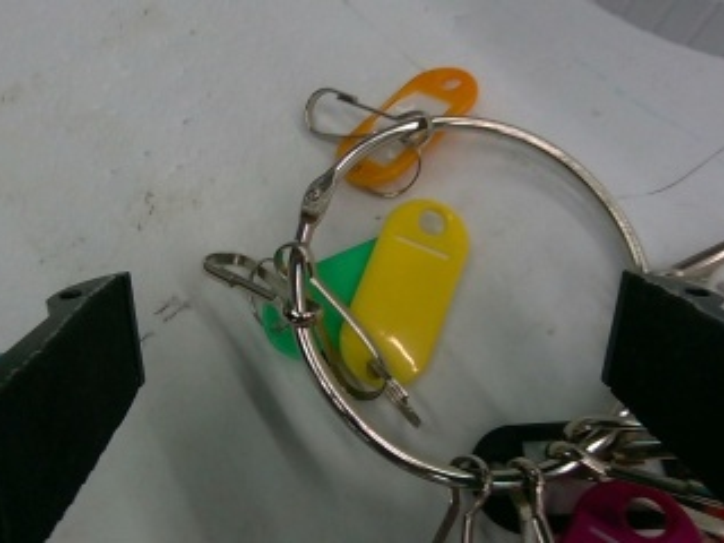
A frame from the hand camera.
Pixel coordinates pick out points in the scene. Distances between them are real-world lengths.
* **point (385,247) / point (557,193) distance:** 2.0 in
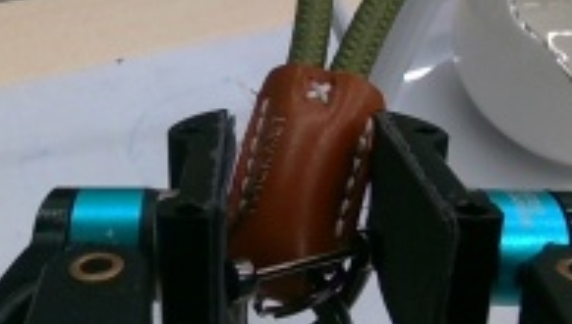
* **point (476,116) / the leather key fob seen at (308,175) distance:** 10.9 in
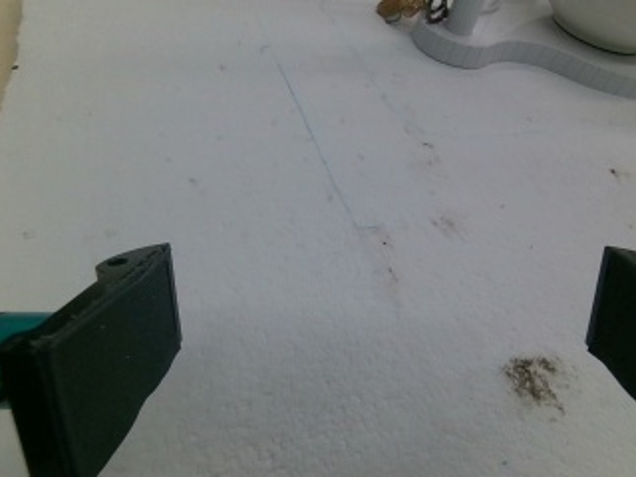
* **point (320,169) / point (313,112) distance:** 1.7 in
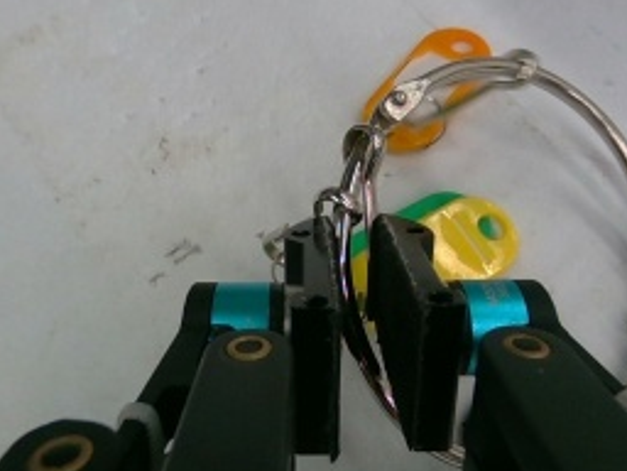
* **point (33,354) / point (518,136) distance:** 5.6 in
